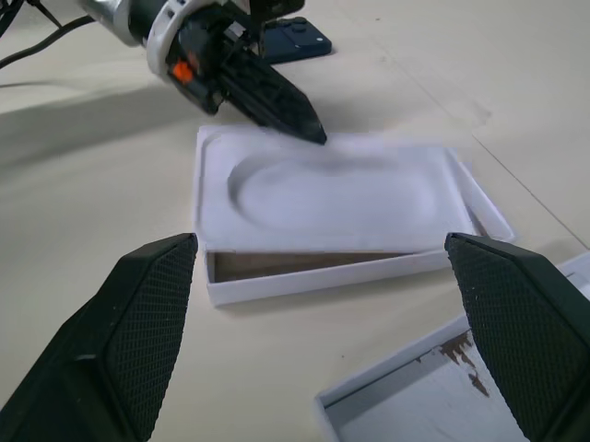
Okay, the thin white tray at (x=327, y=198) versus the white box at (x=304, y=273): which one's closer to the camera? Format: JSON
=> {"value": "white box"}
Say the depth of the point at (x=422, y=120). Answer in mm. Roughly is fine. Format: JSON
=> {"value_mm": 306}
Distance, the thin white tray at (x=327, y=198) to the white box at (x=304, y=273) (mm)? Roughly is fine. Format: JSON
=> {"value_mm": 57}
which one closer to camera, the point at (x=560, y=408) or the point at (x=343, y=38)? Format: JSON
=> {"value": "point at (x=560, y=408)"}
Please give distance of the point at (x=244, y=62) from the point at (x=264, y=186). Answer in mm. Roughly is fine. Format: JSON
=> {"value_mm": 85}
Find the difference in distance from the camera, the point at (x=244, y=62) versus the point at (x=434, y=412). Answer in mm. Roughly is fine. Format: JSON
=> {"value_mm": 81}
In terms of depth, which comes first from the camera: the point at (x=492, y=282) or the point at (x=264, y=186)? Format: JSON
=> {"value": "point at (x=492, y=282)"}
